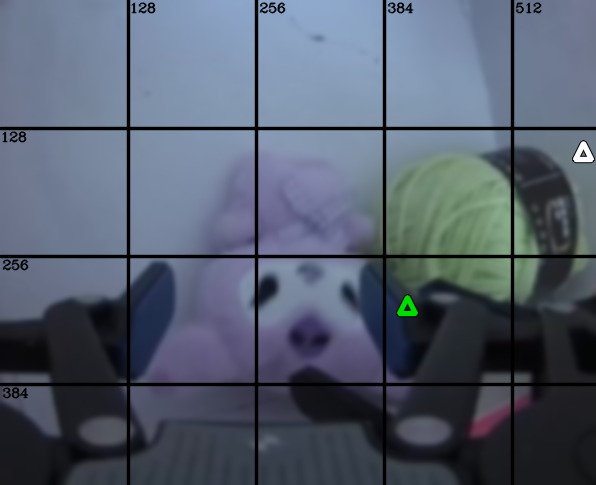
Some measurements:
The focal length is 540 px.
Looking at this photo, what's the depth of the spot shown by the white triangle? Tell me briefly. It's 25.6 cm away.
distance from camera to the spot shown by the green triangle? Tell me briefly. Close to 11.4 cm.
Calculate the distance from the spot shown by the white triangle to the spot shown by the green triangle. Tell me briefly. approx 20.0 cm
